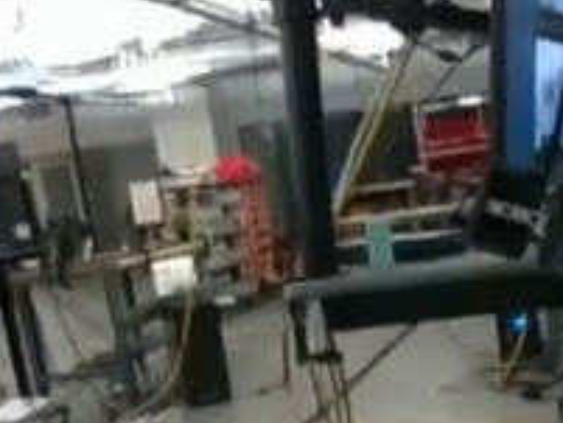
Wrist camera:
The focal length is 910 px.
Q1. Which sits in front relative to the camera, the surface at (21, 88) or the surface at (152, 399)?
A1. the surface at (152, 399)

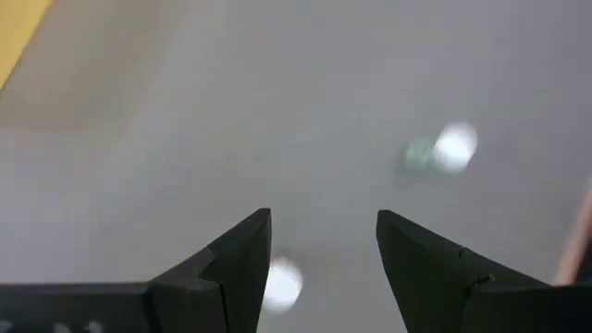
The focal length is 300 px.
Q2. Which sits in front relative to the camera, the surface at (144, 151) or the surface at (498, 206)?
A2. the surface at (144, 151)

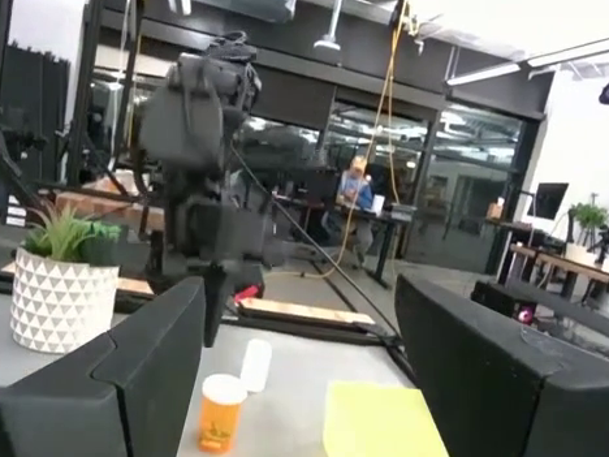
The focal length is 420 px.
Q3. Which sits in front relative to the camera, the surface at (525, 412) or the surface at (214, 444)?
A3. the surface at (525, 412)

